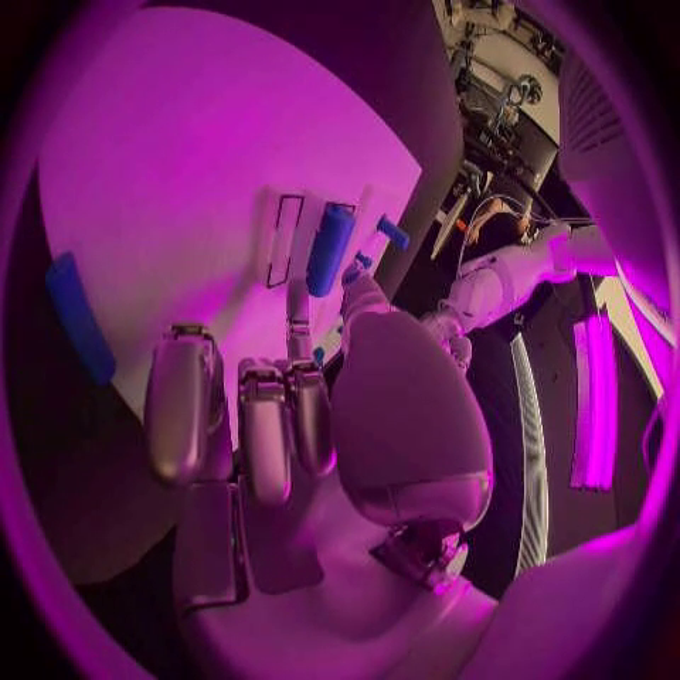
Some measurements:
the block depth: 13.8 cm
the block - width: 2.4 cm
